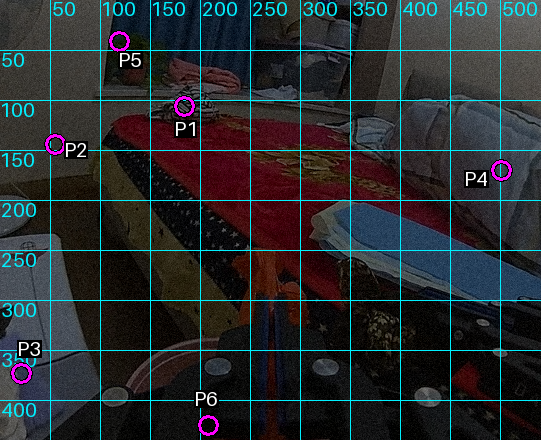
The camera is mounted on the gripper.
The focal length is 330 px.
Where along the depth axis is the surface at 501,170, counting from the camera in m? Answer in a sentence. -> It's 0.511 m away.
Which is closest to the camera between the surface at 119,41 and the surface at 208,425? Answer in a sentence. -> The surface at 208,425 is closest.
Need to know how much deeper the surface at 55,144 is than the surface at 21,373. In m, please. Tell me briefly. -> Around 1.018 m deeper.
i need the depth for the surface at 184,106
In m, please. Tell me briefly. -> Around 0.954 m.
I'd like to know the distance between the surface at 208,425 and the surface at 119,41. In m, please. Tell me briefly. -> approx 1.915 m
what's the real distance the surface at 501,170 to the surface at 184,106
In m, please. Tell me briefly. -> About 0.873 m.
